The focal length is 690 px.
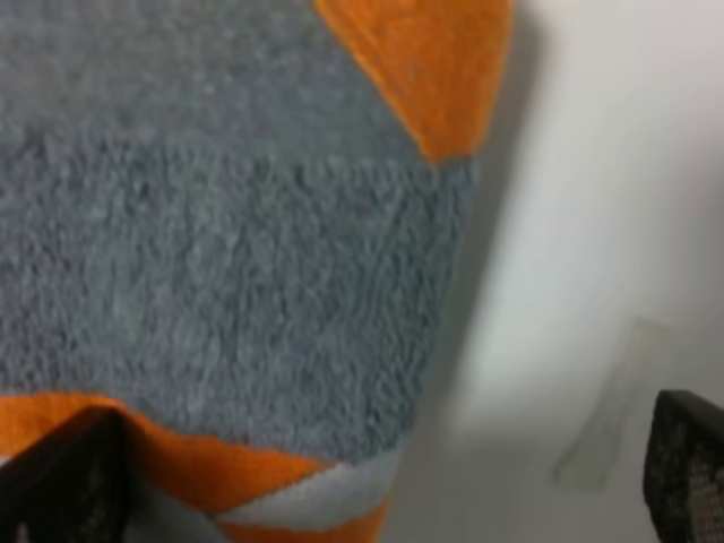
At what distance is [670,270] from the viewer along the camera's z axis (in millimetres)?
121

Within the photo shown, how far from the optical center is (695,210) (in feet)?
0.38

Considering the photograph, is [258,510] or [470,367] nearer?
[258,510]

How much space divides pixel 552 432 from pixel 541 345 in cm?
1.9

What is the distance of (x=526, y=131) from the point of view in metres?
0.11

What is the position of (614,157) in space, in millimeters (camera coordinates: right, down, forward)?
(41, -19, 113)

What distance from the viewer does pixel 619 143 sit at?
11.2 centimetres

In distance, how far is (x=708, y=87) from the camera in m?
0.11

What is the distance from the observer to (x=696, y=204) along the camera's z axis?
11.6cm

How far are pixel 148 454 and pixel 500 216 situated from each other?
0.07 metres

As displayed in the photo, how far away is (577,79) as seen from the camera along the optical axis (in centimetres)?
10.9

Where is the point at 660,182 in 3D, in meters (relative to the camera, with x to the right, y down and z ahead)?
(0.049, -0.015, 0.115)

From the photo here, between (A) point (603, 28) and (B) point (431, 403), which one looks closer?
(A) point (603, 28)

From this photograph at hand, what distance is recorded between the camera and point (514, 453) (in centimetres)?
13.4

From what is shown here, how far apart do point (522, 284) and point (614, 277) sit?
0.052ft

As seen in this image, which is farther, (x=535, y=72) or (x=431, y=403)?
(x=431, y=403)

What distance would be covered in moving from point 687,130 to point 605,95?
15mm

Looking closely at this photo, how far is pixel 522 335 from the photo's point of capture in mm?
126

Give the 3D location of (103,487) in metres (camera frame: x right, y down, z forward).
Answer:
(-0.038, 0.031, 0.101)

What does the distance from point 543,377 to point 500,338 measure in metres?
0.01
